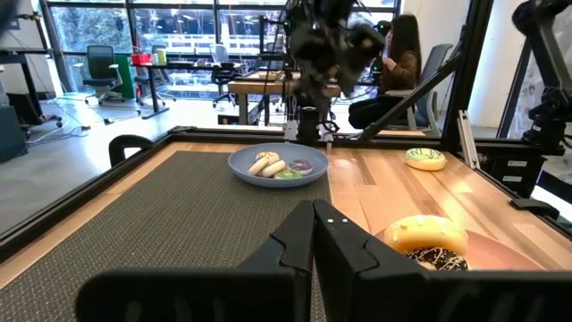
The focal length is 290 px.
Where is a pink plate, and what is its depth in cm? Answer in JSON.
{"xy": [492, 256], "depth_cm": 34.2}
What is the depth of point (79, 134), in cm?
377.4
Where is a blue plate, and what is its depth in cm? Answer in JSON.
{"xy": [290, 151], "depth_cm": 67.6}
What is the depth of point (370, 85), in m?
2.493
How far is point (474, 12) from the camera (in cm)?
63.9
